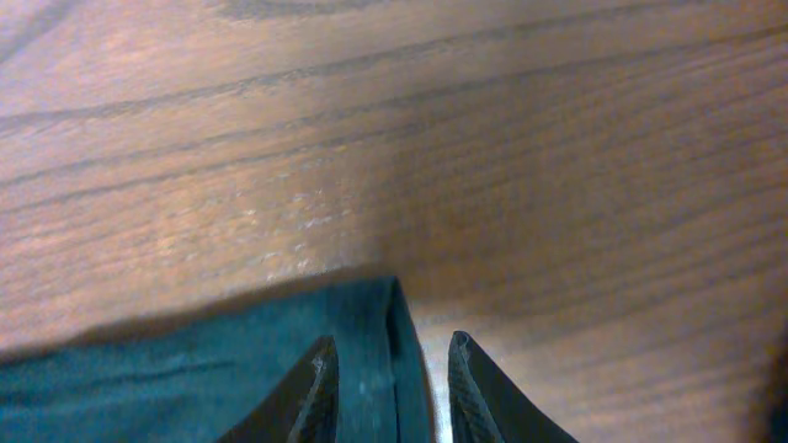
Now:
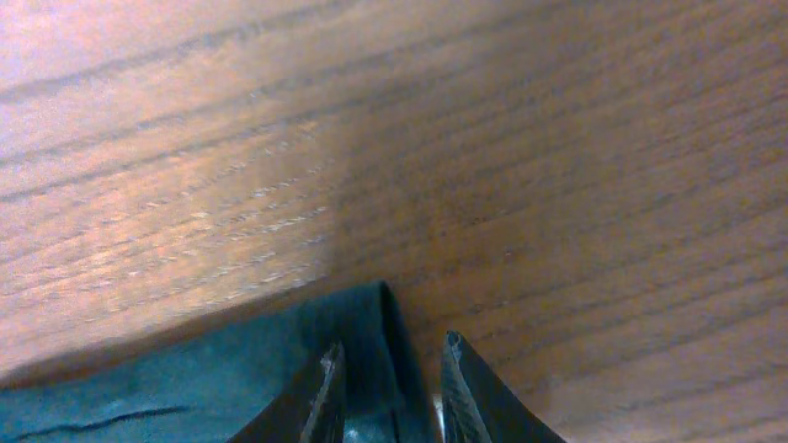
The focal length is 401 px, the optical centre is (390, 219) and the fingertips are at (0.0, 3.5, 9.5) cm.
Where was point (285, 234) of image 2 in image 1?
[315, 230]
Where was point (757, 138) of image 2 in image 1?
[664, 177]
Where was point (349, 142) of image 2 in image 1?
[369, 162]
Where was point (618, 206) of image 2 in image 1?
[565, 219]
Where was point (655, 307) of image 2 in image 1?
[591, 293]
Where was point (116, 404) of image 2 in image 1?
[178, 357]
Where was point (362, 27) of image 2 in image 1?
[383, 78]
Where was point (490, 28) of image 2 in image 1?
[477, 86]
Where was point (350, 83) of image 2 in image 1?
[372, 118]
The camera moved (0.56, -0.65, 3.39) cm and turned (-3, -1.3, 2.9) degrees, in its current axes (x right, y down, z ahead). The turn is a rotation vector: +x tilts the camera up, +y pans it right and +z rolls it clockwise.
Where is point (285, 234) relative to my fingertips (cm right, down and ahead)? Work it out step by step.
Same point in image 1: (315, 230)
Lens distortion: small
With the camera's turn undone = (315, 230) rotated by (3, 1.3, -2.9) degrees = (325, 213)
Parallax in x = 325 - 285 = 40 px
Pixels from centre = 325 - 390 = -65 px
Depth = (focal length * move right - pixels from centre * move ahead) / parallax = (401 * 0.56 - (-65) * 3.39) / 40 = (224.56 - (-220.35)) / 40 = 444.91 / 40 = 11.1 cm
Right of the camera = (x - centre x) * depth / focal length = (285 - 390) * 11.1 / 401 = -2.9 cm
Down from the camera = (y - centre y) * depth / focal length = (234 - 219) * 11.1 / 401 = 0.4 cm
From the fingertips = (right, down, depth) - fingertips = (-2.9, 0.4, 11.1) - (0.0, 3.5, 9.5) = (-2.9, -3.1, 1.6) cm
Between the fingers? no
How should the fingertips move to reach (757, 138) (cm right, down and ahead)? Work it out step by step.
Same point in image 1: (664, 177)
Lens distortion: small
With the camera's turn undone = (664, 177) rotated by (3, 1.3, -2.9) degrees = (677, 140)
Parallax in x = 677 - 757 = -80 px
Pixels from centre = 677 - 390 = 287 px
Depth = (focal length * move right - pixels from centre * move ahead) / parallax = (401 * 0.56 - 287 * 3.39) / (-80) = (224.56 - 972.93) / (-80) = -748.37 / (-80) = 9.4 cm
Right of the camera = (x - centre x) * depth / focal length = (757 - 390) * 9.4 / 401 = 8.6 cm
Down from the camera = (y - centre y) * depth / focal length = (138 - 219) * 9.4 / 401 = -1.9 cm
From the fingertips = (right, down, depth) - fingertips = (8.6, -1.9, 9.4) - (0.0, 3.5, 9.5) = (8.6, -5.4, -0.1) cm
Between the fingers? no
